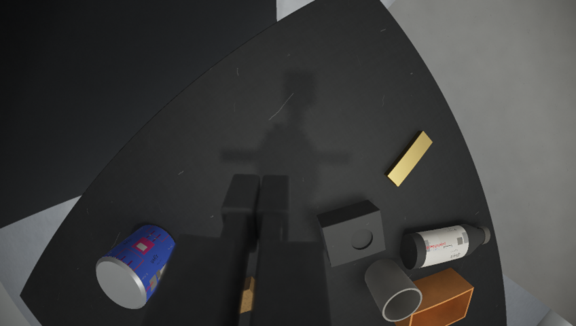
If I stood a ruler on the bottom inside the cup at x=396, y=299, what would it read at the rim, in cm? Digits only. 7.9
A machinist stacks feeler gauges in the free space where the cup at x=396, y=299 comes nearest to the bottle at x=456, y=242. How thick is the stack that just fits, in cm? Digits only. 0.6
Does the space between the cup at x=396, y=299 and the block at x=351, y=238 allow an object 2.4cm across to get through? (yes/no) yes
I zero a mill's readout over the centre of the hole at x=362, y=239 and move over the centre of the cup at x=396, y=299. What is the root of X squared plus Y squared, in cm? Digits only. 10.2
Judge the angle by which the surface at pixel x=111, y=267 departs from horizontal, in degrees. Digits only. 0
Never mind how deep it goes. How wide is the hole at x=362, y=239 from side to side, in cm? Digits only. 2.8
